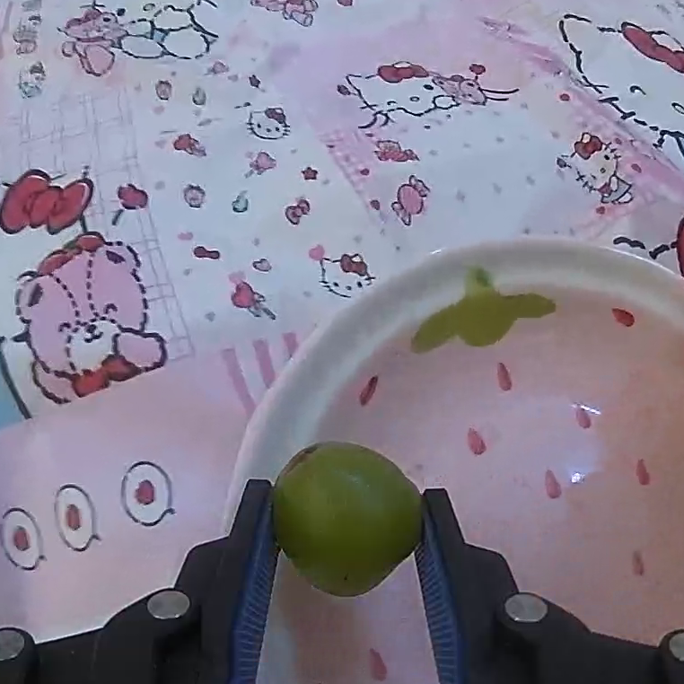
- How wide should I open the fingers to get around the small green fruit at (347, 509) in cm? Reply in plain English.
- I'd put it at 2.9 cm.
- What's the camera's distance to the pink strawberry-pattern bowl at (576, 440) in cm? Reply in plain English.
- It's 16.9 cm away.
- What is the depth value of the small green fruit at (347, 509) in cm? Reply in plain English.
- Its depth is about 10.2 cm.
